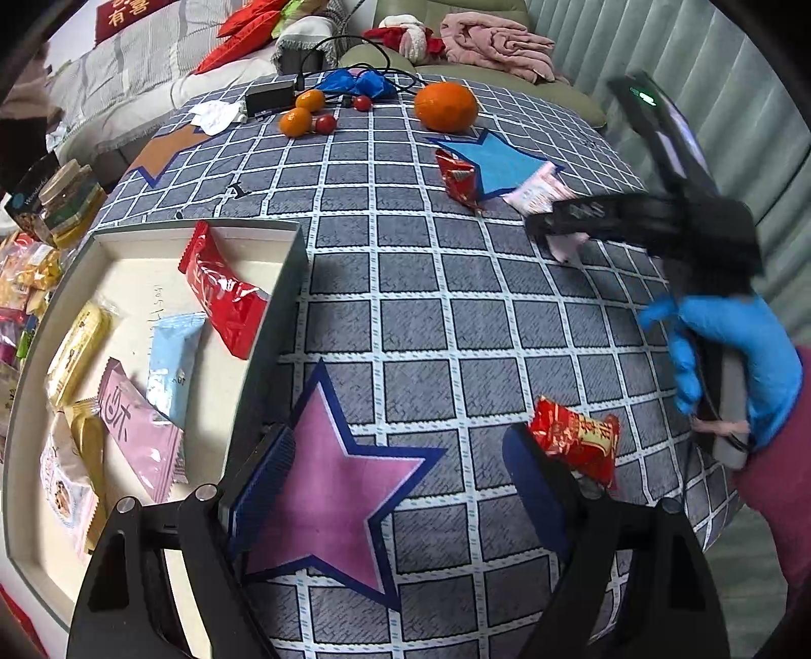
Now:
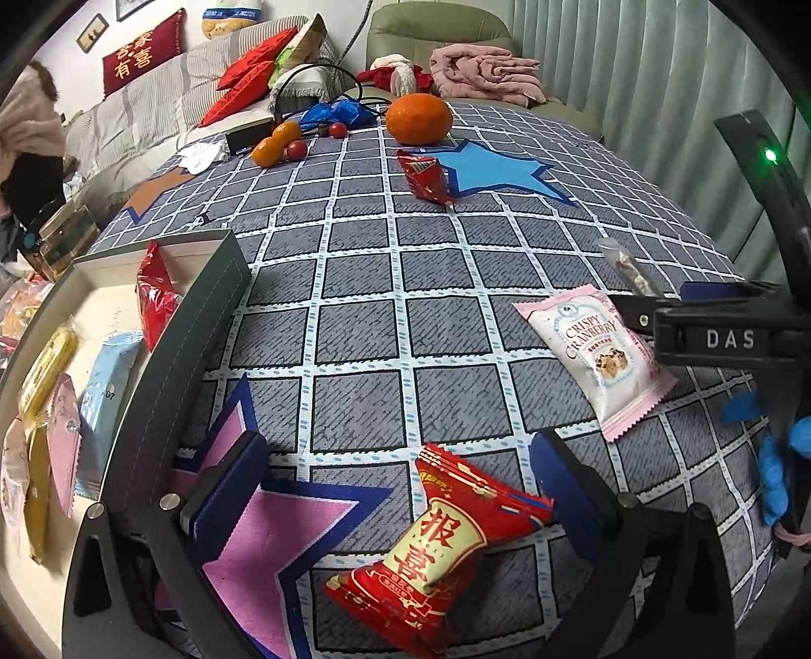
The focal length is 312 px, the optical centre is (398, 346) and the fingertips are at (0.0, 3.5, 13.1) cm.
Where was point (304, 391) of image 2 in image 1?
[376, 374]
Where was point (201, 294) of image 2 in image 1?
[281, 289]
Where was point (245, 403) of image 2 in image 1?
[325, 384]
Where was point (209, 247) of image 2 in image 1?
[270, 234]
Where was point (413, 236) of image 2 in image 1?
[450, 239]
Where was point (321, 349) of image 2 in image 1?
[386, 339]
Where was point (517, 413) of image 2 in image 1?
[529, 396]
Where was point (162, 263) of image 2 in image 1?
[214, 245]
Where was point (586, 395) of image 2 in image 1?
[575, 386]
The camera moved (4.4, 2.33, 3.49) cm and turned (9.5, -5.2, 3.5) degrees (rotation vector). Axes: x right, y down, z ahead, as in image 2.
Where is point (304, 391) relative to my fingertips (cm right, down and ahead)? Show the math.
Match in image 1: (376, 374)
Lens distortion: small
Corrected for the turn = (376, 374) rotated by (-9.5, 5.2, -3.5) degrees = (408, 428)
Disparity in x = 408 - 304 = 104 px
Pixels from centre = 408 - 398 = 10 px
Depth = (focal length · move right - pixels from centre · move ahead) / disparity = (312 · 4.4 - 10 · 3.49) / 104 = (1372.8 - 34.9) / 104 = 1337.9 / 104 = 12.9 cm
Right of the camera ≈ -4.1 cm
Down from the camera ≈ 1.9 cm
From the fingertips = (right, down, depth) - fingertips = (-4.1, 1.9, 12.9) - (0.0, 3.5, 13.1) = (-4.1, -1.6, -0.2) cm
Between the fingers? maybe
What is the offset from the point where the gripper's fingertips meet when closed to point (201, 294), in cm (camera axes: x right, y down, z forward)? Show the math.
Match in image 1: (281, 289)
Lens distortion: too large to triangulate
Estimated depth ≈ 12.1 cm
Right of the camera ≈ -9.0 cm
Down from the camera ≈ -2.4 cm
From the fingertips = (right, down, depth) - fingertips = (-9.0, -2.4, 12.1) - (0.0, 3.5, 13.1) = (-9.0, -5.9, -1.0) cm
Between the fingers? no
